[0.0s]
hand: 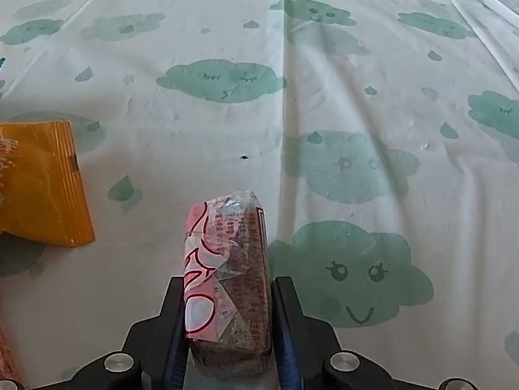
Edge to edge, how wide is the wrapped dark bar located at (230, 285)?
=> ~2.3cm
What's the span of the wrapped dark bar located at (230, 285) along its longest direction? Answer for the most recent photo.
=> ~5.3cm
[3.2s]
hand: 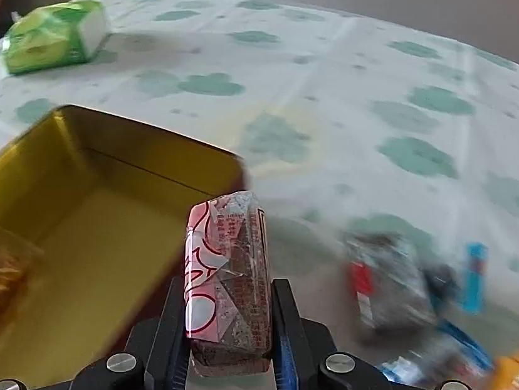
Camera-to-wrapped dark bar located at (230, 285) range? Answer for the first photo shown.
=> ~10.1cm
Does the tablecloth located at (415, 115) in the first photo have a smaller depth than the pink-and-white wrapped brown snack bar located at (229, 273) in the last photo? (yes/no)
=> no
